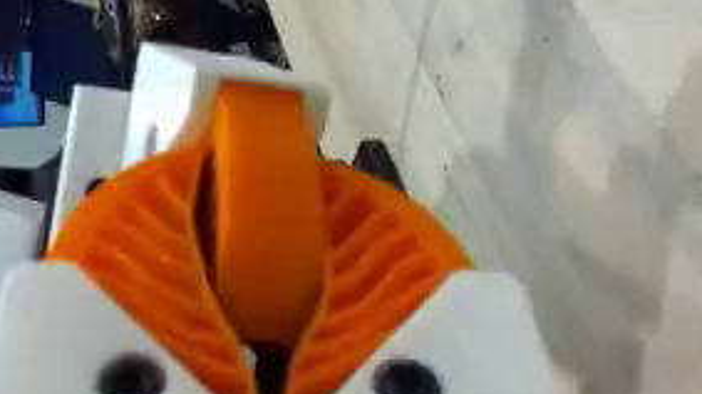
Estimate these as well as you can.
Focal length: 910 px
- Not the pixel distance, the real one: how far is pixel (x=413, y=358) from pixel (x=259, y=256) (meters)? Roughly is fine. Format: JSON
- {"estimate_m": 0.03}
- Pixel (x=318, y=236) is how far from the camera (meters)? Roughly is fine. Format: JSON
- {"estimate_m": 0.13}
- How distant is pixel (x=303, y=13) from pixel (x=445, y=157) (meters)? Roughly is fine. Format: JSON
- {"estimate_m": 0.17}
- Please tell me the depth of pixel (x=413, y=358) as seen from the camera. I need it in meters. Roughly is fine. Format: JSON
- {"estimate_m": 0.12}
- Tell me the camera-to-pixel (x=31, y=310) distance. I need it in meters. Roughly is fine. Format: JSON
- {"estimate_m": 0.12}
